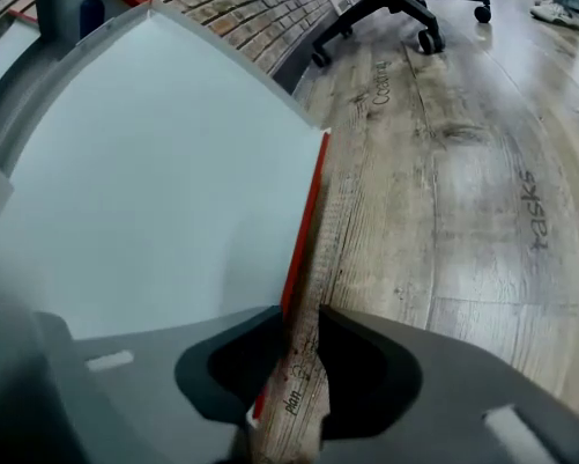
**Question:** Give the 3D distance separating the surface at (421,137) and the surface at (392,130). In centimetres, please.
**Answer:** approx 5.2 cm

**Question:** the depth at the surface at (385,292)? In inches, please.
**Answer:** The surface at (385,292) sits about 6.8 in away.

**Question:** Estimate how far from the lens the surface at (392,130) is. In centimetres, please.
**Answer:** 23.5 cm, roughly.

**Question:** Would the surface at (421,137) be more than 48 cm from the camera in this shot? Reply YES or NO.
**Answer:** NO

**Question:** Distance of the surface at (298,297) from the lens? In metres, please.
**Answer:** Its depth is about 0.238 m.

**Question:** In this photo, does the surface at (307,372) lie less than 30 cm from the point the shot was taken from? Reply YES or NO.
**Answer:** YES

